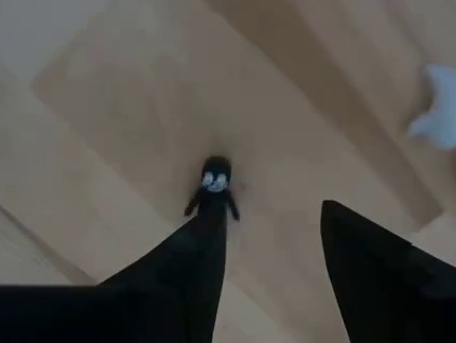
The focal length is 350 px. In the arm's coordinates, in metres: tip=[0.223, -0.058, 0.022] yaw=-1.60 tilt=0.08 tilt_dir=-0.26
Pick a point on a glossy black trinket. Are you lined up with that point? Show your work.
Glossy black trinket: pixel (214, 182)
Going straight down, the gripper lands at: (268, 179)
Offset right in the picture ≈ -0.021 m
Offset up in the picture ≈ 0.002 m
Picture right, in the arm's axes = (cos(yaw), sin(yaw)) = (cos(-1.60), sin(-1.60)) = (-0.029, -1.000)
Picture up, in the arm's axes = (-sin(yaw), cos(yaw)) = (1.000, -0.029)
Move = offset right × picture right + offset up × picture up = -0.021 × (-0.029, -1.000) + 0.002 × (1.000, -0.029) = (0.003, 0.021) m
Goal = tip + move = (0.223, -0.058) + (0.003, 0.021) = (0.226, -0.037) m
Distance to move = √(0.003² + 0.021²) = 0.021 m
Lined up (within 0.02 m)? 0.021 ≥ 0.02, so no
